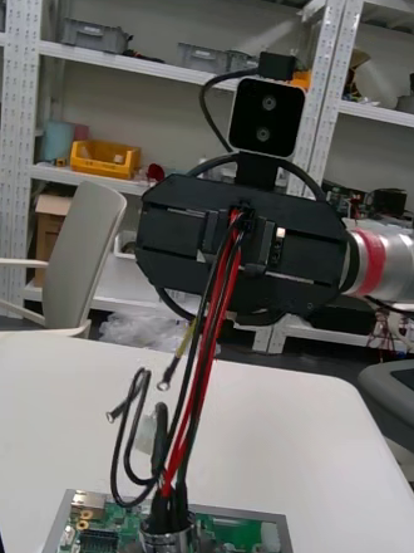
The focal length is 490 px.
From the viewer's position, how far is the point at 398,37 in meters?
2.855

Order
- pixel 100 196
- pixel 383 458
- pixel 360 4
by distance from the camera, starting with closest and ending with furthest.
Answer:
1. pixel 383 458
2. pixel 100 196
3. pixel 360 4

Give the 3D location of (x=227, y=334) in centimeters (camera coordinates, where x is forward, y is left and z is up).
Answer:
(294.1, -12.6, -35.2)

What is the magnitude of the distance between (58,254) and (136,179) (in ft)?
4.116

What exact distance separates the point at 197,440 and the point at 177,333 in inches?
77.40

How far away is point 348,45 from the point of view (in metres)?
2.463

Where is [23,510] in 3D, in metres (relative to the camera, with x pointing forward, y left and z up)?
(0.571, 0.214, -0.274)

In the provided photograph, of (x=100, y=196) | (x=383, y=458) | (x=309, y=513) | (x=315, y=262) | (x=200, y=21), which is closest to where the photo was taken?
(x=315, y=262)

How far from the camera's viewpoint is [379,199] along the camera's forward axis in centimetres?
303.3

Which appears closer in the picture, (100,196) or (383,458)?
(383,458)

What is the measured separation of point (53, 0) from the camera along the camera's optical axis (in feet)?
8.391

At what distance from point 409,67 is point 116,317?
2.266 m

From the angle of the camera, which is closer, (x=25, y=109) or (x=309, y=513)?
(x=309, y=513)

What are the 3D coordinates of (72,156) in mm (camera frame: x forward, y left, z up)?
(2611, 696, 619)

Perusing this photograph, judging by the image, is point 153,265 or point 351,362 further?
point 351,362

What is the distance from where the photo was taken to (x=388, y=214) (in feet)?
9.855

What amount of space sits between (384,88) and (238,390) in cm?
255.1

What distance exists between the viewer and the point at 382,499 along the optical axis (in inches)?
27.30

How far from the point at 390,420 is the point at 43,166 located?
6.709 ft

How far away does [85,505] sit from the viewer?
38.8 centimetres

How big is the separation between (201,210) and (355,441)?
69.4 cm

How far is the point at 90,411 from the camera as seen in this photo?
791mm

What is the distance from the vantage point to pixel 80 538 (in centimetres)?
36.2
